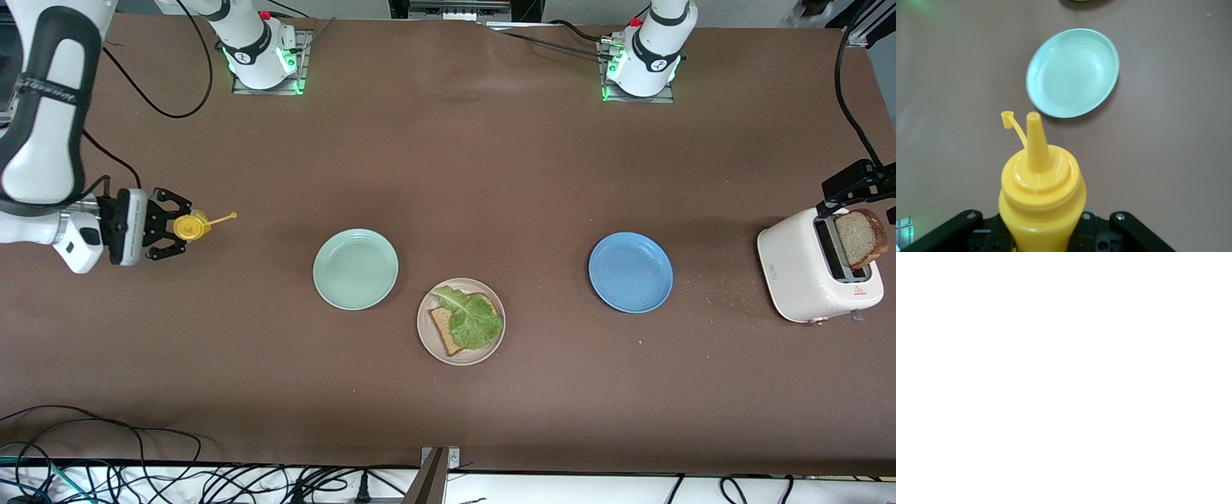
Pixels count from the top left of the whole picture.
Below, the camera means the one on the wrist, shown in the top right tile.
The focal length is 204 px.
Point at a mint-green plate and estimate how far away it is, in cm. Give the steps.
Position in the image: (1072, 72)
Edge pixels: (1037, 108), (1107, 38)
Size in the image = √((1107 - 1037)² + (108 - 38)²) = 99 px
Real size ≈ 20.1 cm
Depth = focal length · real size / size in the image = 204 · 20.1 / 99 = 41.4 cm
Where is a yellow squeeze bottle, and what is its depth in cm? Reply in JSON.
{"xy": [1040, 191], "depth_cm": 9.0}
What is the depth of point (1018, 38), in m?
0.524
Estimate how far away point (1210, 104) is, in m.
0.337
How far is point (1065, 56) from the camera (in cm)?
45.2
